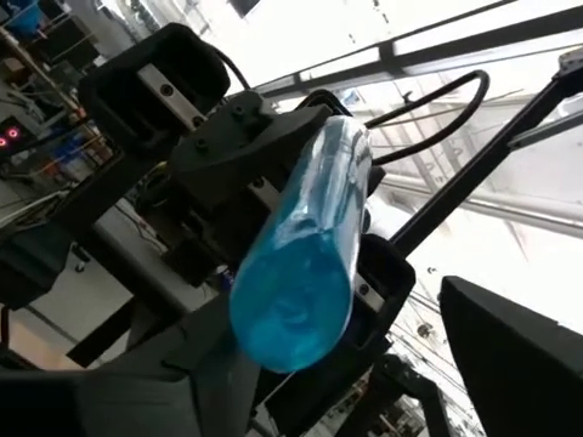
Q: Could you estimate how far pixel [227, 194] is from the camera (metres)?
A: approximately 0.17 metres
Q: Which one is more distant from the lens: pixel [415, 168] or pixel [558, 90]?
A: pixel [415, 168]
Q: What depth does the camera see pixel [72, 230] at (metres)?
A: approximately 0.49 metres
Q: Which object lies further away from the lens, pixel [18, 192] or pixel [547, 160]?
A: pixel [18, 192]
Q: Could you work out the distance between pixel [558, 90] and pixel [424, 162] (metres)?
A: approximately 3.17 metres
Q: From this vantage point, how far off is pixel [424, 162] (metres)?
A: approximately 3.72 metres
